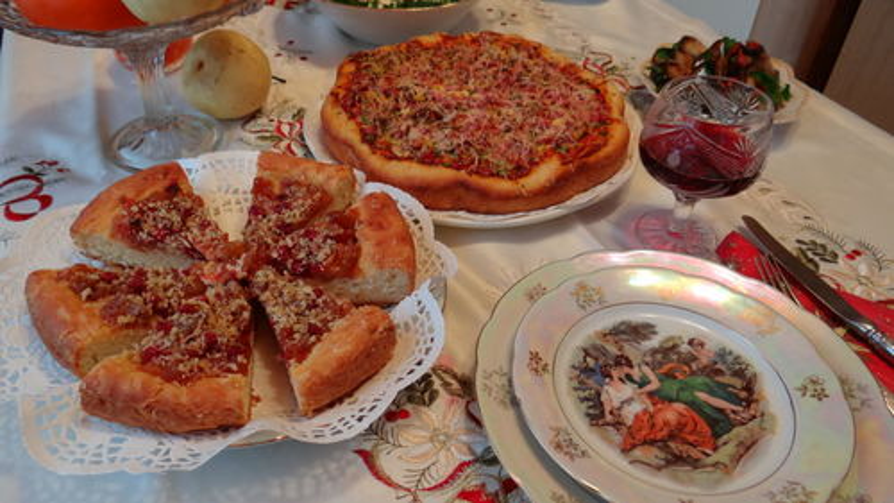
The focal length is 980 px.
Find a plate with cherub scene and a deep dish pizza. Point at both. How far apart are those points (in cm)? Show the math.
Plate with cherub scene: at (676, 392), depth ~ 62.0 cm
Deep dish pizza: at (208, 299), depth ~ 66.1 cm
Offset across the image ~ 31.3 cm
Depth offset = 66.1 - 62.0 = 4.1 cm
Distance = sqrt(offset across the image**2 + depth offset**2) = sqrt(31.3**2 + 4.1**2) = 31.6 cm
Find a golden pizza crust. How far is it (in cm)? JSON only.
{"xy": [474, 185], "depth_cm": 76.5}
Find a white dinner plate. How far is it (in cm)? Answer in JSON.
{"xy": [512, 217], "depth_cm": 76.8}
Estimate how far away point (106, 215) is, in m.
0.697
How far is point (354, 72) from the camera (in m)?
0.908
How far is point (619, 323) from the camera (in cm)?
65.5
